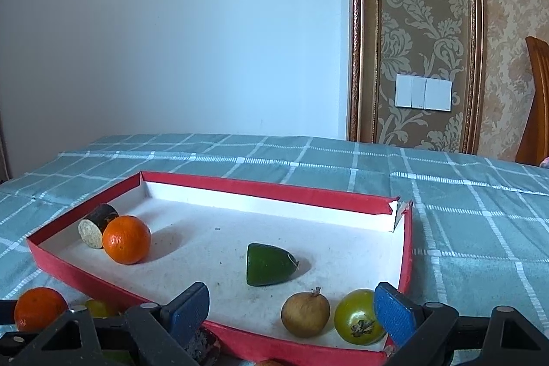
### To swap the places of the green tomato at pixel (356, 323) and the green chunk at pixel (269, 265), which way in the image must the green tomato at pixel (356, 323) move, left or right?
left

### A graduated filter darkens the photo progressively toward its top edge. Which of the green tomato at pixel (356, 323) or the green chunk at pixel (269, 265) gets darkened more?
the green chunk

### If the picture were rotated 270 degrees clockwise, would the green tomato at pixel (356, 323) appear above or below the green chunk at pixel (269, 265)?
above

